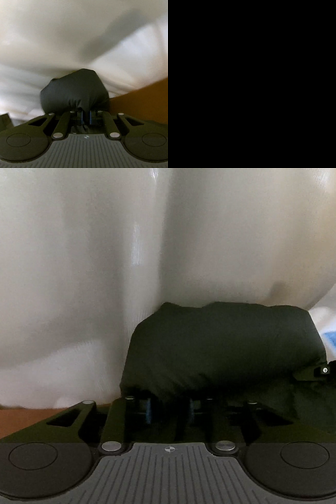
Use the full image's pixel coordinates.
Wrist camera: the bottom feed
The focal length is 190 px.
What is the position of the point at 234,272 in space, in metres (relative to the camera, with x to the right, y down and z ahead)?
(0.060, -0.058, 0.159)

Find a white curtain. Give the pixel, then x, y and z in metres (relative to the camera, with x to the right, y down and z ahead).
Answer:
[109, 258], at (-0.040, -0.054, 0.121)

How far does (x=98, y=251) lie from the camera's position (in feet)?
0.374

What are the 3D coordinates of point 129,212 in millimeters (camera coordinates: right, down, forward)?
(-24, -77, 100)

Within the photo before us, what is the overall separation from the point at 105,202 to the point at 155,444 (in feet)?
0.417

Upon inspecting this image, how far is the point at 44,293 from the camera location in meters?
0.124

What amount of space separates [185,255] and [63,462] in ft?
0.471

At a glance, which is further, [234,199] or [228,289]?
[228,289]

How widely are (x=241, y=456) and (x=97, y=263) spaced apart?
0.136 m

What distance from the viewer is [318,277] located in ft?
0.624

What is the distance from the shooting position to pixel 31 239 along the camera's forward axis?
0.090 m

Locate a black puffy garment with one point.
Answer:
[223, 349]

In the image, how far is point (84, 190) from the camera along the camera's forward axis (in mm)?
80

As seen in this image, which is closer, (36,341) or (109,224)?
(109,224)

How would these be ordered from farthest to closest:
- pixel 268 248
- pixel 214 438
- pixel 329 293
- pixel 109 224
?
pixel 329 293
pixel 268 248
pixel 109 224
pixel 214 438

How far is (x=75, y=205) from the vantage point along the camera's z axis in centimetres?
8.5

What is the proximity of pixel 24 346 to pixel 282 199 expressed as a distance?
0.892ft

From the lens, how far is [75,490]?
0.113 ft

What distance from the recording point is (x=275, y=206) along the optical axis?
112 mm
